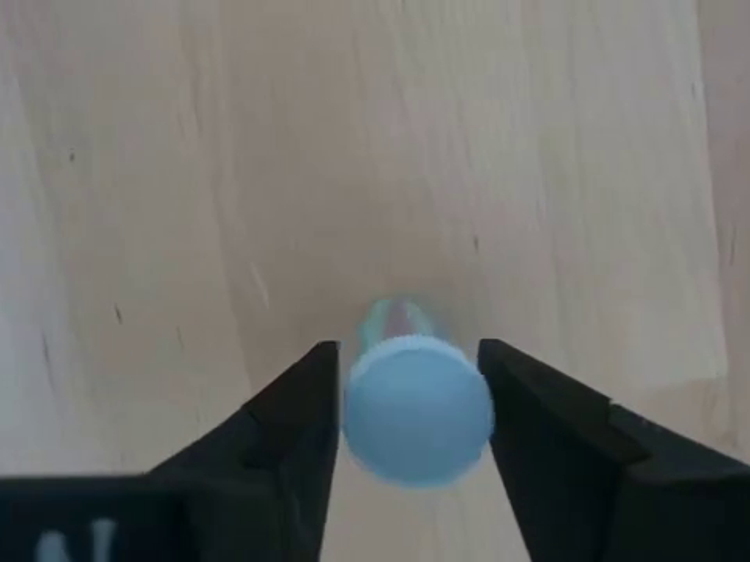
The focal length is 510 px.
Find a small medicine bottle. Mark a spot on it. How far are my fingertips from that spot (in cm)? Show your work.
Where the fingertips would meet: at (418, 365), depth ≈ 10.9 cm
Small medicine bottle: at (414, 409), depth ≈ 8.3 cm
Ahead = object depth - fingertip depth = 8.3 - 10.9 = -2.6 cm
Right of the fingertips ≈ -0.3 cm
Down from the fingertips ≈ 0.3 cm
Straight-line distance = sqrt(ahead^2 + right^2 + down^2) = sqrt((-2.6)^2 + (-0.3)^2 + 0.3^2) = 2.6 cm
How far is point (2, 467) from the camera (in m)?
0.154
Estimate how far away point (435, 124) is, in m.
0.141
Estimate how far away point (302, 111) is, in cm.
14.1
